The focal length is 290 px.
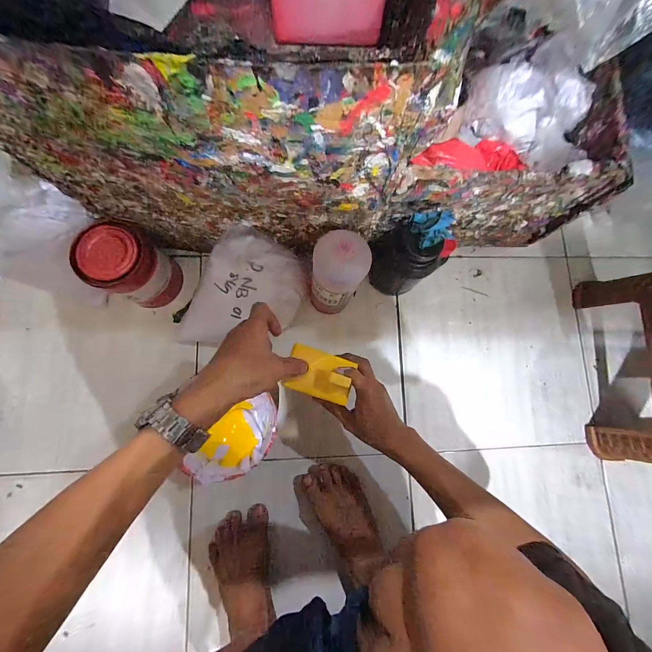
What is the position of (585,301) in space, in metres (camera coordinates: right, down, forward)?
(0.549, -0.052, 0.615)

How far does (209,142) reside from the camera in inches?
11.00

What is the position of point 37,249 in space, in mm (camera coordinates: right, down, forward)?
(-481, -127, 485)

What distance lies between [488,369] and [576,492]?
28.6 cm

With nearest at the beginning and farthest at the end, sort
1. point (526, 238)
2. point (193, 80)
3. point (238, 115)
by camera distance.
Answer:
point (193, 80) < point (238, 115) < point (526, 238)

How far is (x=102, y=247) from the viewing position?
0.43 metres

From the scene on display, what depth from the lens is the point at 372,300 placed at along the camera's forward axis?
605mm

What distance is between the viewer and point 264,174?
0.32m

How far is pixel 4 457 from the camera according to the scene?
50.6 cm

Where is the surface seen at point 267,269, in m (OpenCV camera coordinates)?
(-0.098, -0.094, 0.487)

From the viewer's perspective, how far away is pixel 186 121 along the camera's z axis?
255 millimetres

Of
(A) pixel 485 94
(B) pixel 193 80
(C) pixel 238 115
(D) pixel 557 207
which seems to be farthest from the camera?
(D) pixel 557 207

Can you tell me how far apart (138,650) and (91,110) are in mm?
768

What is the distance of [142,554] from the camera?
503 millimetres

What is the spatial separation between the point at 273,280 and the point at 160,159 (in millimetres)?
227

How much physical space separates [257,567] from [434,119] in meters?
0.66

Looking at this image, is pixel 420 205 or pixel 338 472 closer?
pixel 420 205

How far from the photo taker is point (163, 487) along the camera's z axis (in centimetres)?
51.4

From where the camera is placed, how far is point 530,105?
0.42 metres

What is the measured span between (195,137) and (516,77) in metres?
0.44

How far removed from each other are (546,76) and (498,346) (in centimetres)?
44.2

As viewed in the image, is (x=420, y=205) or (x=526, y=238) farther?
(x=526, y=238)

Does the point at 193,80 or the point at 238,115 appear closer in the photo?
the point at 193,80
